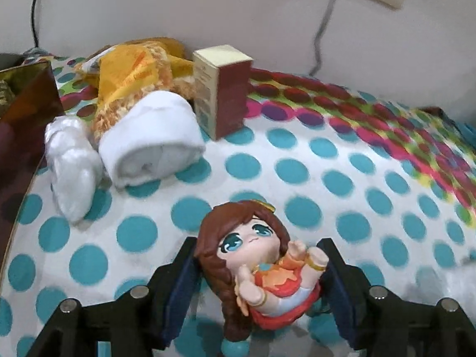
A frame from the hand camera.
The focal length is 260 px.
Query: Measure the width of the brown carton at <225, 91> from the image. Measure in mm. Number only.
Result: 38
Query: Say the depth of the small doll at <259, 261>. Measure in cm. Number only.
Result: 9.1
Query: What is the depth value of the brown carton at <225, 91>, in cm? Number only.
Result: 15.8
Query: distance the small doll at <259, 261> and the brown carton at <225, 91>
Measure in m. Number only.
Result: 0.111
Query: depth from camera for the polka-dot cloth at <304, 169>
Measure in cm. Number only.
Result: 18.3
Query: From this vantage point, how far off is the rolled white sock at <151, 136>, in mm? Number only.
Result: 126
